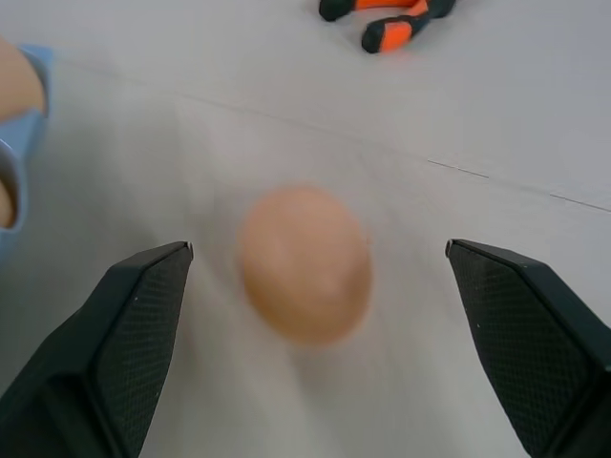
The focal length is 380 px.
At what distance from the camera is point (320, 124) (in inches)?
6.27

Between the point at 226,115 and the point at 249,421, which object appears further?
the point at 226,115

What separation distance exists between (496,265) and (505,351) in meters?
0.018

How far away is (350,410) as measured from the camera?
0.356 feet

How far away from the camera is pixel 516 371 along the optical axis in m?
0.072

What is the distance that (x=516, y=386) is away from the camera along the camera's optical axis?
2.84 inches

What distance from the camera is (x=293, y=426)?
0.104 m

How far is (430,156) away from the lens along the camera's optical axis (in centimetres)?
16.3

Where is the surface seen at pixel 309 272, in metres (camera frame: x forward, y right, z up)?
(0.109, 0.003, -0.013)

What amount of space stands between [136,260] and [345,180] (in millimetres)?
86

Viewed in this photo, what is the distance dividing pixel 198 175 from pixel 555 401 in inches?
4.62

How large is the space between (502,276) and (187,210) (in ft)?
0.305

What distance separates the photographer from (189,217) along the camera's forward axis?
122 mm

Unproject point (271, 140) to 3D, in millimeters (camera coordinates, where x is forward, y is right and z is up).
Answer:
(149, -11, 35)

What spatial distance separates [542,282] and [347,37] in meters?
0.169

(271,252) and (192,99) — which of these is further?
(192,99)

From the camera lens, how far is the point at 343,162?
14.9 cm

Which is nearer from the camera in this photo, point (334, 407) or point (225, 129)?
point (334, 407)

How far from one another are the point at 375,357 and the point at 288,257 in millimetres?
40

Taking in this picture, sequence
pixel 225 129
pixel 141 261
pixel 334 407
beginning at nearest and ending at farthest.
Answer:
pixel 141 261
pixel 334 407
pixel 225 129

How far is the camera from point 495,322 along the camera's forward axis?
0.259 feet

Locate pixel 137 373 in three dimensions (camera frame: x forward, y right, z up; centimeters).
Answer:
(6.7, -2.9, -2.6)

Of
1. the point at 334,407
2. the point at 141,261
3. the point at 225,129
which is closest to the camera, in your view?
the point at 141,261
